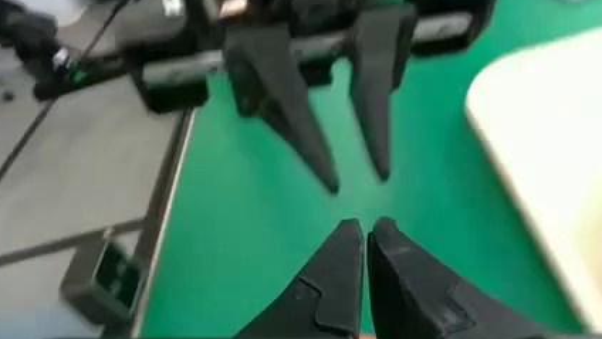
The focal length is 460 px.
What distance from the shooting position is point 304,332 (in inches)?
2.33

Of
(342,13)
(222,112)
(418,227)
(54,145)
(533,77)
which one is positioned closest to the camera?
(342,13)

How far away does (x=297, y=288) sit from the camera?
72 mm

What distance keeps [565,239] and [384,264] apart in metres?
0.230

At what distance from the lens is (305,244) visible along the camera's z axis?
0.333 metres

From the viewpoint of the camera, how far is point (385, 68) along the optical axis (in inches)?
7.91

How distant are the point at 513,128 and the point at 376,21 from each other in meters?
0.186

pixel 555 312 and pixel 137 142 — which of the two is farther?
pixel 137 142

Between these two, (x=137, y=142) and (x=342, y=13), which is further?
(x=137, y=142)

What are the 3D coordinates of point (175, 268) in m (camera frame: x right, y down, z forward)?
(-0.095, 0.075, 0.357)

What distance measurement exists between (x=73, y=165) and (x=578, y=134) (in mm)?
2344

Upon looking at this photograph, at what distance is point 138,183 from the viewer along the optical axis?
1982 millimetres

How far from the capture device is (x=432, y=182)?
335 mm

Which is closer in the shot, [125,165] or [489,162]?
[489,162]

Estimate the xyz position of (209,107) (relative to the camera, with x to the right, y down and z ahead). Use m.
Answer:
(-0.102, -0.071, 0.530)

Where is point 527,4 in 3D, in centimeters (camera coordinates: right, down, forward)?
(24.0, -17.4, 47.3)

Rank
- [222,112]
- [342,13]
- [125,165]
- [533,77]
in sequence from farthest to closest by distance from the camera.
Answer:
[125,165] > [222,112] > [533,77] > [342,13]

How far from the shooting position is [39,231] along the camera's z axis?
1.955 m

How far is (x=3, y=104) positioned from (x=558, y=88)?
3606mm

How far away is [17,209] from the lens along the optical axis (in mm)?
2145

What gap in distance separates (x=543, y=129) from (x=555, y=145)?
19 mm

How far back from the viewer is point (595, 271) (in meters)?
0.244

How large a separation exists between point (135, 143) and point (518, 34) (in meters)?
2.048
